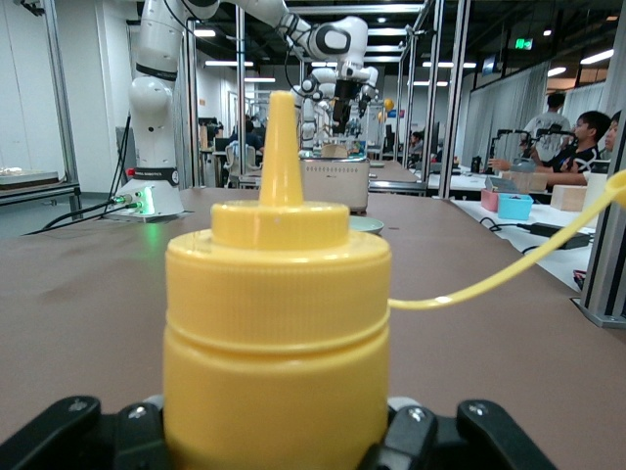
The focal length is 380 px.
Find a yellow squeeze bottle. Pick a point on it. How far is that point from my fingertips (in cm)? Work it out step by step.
Where the fingertips would meet: pixel (290, 374), depth ~ 16.4 cm
Yellow squeeze bottle: pixel (277, 332), depth ~ 7.7 cm
Forward = object depth - fingertip depth = 7.7 - 16.4 = -8.7 cm
Right of the fingertips ~ 0.3 cm
Down from the fingertips ~ -4.0 cm
Total distance = sqrt(forward**2 + right**2 + down**2) = sqrt((-8.7)**2 + 0.3**2 + (-4.0)**2) = 9.6 cm
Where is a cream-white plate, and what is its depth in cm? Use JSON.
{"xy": [377, 225], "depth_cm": 100.7}
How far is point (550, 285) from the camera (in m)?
0.67
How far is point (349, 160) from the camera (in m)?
1.23
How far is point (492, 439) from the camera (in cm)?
9.2
